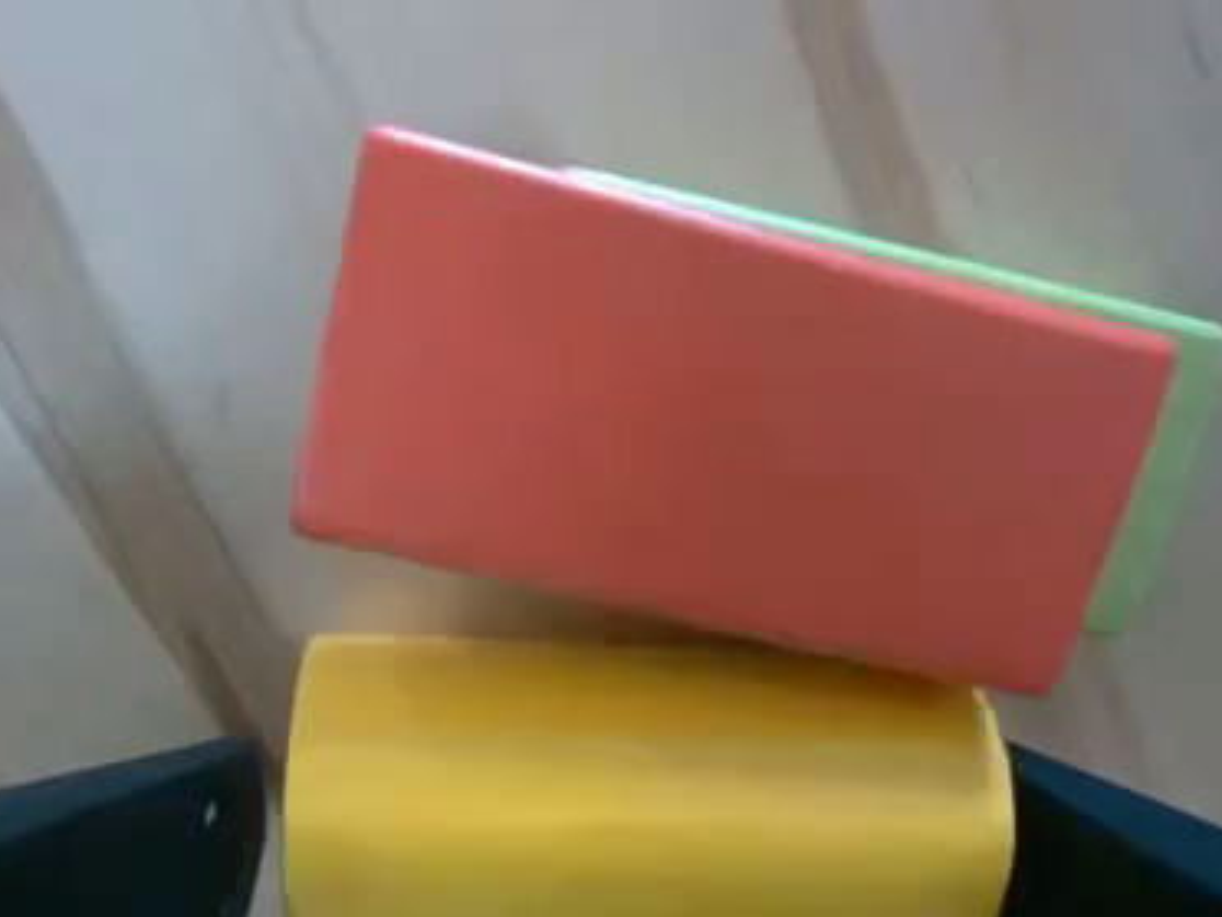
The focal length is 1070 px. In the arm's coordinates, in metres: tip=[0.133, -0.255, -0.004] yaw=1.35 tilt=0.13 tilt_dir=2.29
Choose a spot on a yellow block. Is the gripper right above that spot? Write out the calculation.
Yellow block: at (648, 806)
Spot straight below the gripper: (607, 788)
Gap right in the picture ≈ -0.001 m
Gap up in the picture ≈ 0.008 m
Picture right, in the arm's axes = (cos(yaw), sin(yaw)) = (cos(1.35), sin(1.35)) = (0.219, 0.976)
Picture up, in the arm's axes = (-sin(yaw), cos(yaw)) = (-0.976, 0.219)
Move = gap right × picture right + gap up × picture up = -0.001 × (0.219, 0.976) + 0.008 × (-0.976, 0.219) = (-0.008, 0.001) m
Goal = tip + move = (0.133, -0.255) + (-0.008, 0.001) = (0.125, -0.254) m
Length of the move = √((-0.008)² + 0.001²) = 0.008 m
Lined up (within 0.02 m)? 0.008 < 0.02, so yes
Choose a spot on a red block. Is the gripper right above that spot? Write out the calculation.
Red block: at (730, 445)
Spot straight below the gripper: (607, 788)
Gap right in the picture ≈ 0.005 m
Gap up in the picture ≈ 0.037 m
Picture right, in the arm's axes = (cos(yaw), sin(yaw)) = (cos(1.35), sin(1.35)) = (0.219, 0.976)
Picture up, in the arm's axes = (-sin(yaw), cos(yaw)) = (-0.976, 0.219)
Move = gap right × picture right + gap up × picture up = 0.005 × (0.219, 0.976) + 0.037 × (-0.976, 0.219) = (-0.035, 0.013) m
Goal = tip + move = (0.133, -0.255) + (-0.035, 0.013) = (0.098, -0.242) m
Length of the move = √((-0.035)² + 0.013²) = 0.037 m
Lined up (within 0.02 m)? 0.037 ≥ 0.02, so no
